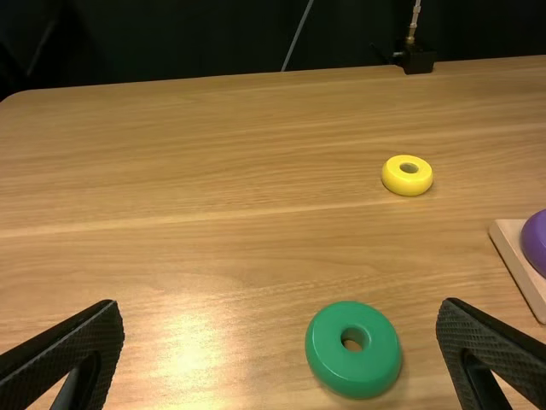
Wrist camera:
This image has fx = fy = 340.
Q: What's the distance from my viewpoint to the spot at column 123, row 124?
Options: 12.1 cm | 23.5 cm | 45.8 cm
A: 45.8 cm
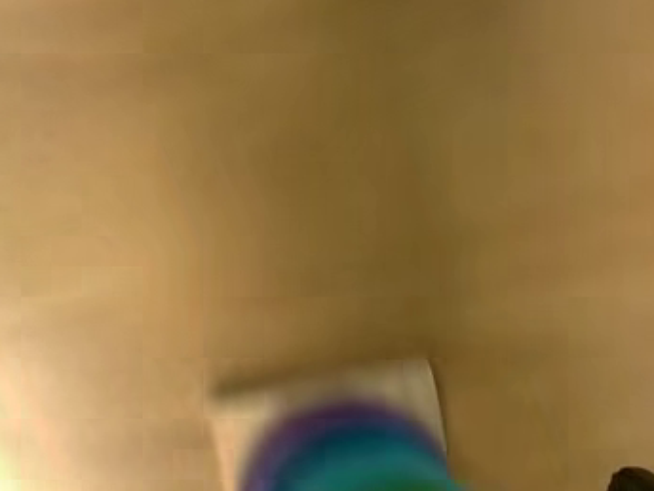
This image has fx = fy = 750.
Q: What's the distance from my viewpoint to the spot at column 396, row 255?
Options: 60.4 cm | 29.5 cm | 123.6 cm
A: 29.5 cm
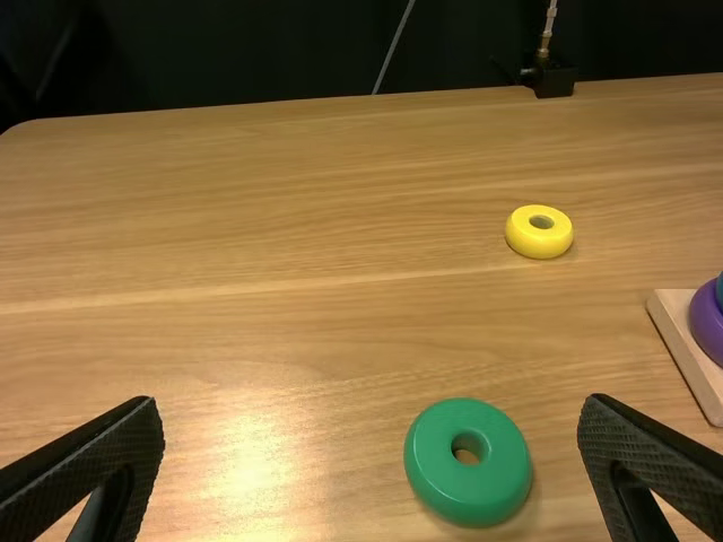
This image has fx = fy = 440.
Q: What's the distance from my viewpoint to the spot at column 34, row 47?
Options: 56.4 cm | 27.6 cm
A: 56.4 cm
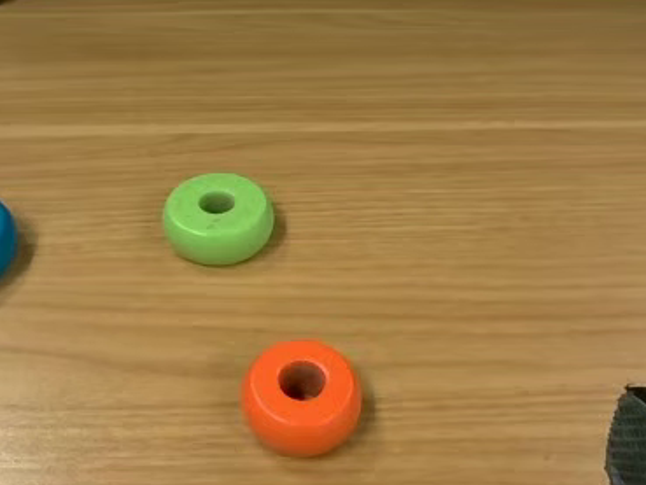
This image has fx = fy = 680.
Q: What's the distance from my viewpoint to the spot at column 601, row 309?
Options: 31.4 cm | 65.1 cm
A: 31.4 cm
